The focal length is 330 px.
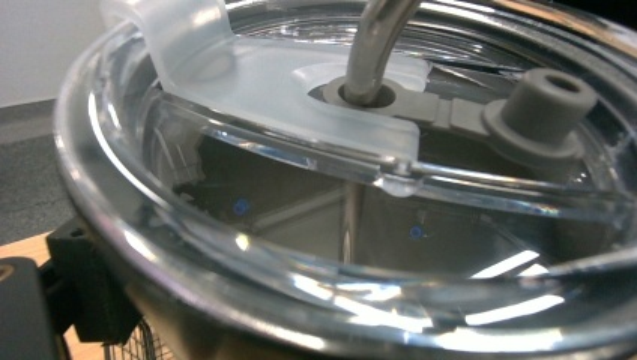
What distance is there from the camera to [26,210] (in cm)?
107.6

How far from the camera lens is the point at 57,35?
1232 millimetres

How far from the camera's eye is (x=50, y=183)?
1159mm

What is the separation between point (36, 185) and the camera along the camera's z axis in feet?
3.776

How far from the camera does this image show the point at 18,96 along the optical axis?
52.12 inches

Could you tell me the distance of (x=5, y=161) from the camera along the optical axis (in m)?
1.211

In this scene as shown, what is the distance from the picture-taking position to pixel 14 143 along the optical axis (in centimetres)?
127.9
